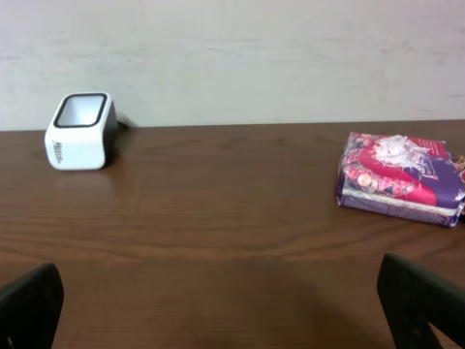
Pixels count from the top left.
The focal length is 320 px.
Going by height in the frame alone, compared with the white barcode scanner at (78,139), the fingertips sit lower.
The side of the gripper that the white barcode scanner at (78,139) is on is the left.
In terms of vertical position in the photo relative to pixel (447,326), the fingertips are further up.
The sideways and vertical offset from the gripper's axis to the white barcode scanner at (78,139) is 19.3 centimeters to the left and 7.0 centimeters down.
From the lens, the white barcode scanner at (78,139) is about 44.6 centimeters away.
